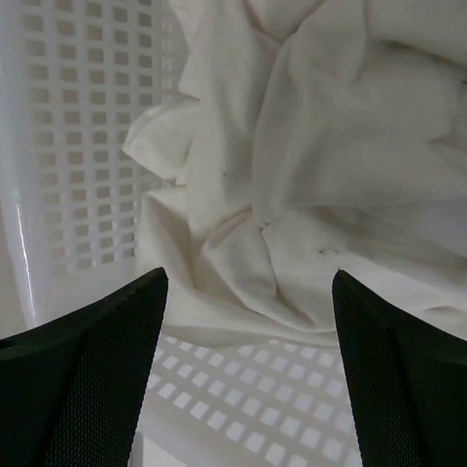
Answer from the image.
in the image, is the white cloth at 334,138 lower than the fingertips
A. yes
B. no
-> B. no
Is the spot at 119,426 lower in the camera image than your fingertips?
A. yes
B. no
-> A. yes
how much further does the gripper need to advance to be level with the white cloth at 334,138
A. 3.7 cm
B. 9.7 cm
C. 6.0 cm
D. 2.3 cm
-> A. 3.7 cm
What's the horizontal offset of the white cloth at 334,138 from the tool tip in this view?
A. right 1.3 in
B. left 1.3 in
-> A. right 1.3 in
